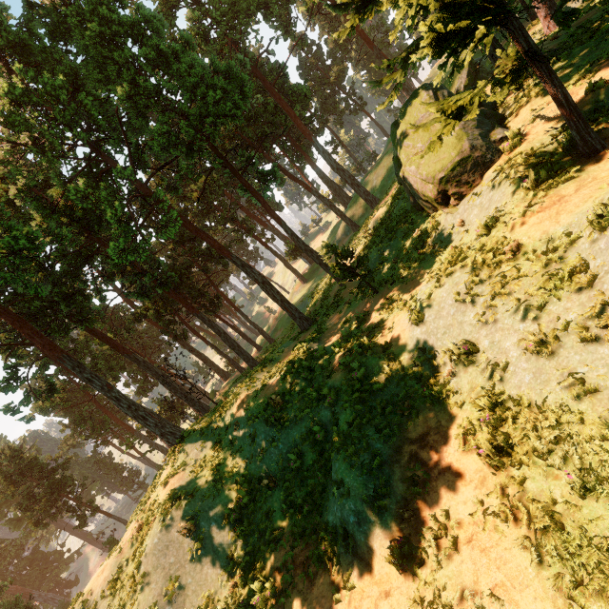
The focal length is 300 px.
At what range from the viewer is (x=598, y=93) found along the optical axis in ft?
26.7

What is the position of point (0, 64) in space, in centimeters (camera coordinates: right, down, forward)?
(-1700, -1344, 1703)

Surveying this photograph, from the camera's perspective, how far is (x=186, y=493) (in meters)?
13.8

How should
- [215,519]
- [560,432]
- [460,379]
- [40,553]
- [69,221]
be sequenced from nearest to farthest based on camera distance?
[560,432]
[460,379]
[215,519]
[69,221]
[40,553]

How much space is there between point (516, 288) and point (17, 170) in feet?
72.3

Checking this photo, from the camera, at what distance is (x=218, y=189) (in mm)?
40969

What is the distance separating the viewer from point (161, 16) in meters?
18.0

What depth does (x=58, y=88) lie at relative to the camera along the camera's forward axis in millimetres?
14703

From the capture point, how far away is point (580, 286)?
5551 millimetres

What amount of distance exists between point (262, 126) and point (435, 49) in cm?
4815

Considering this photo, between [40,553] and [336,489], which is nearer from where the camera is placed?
[336,489]

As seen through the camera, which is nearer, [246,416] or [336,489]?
[336,489]

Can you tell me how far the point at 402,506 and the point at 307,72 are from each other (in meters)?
76.9

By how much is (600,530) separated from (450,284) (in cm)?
567

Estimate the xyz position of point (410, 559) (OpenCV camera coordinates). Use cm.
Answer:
(215, 517, 618)

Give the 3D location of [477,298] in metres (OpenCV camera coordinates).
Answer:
(4.33, -0.16, 7.64)

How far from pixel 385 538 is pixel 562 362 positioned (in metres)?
5.25

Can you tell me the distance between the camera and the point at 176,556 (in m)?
12.2

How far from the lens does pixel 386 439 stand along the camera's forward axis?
833cm

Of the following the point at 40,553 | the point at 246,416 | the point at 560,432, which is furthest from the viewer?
the point at 40,553

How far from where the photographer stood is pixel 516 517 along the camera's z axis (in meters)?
5.14

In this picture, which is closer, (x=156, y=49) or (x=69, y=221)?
(x=156, y=49)

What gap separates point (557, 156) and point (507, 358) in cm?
573
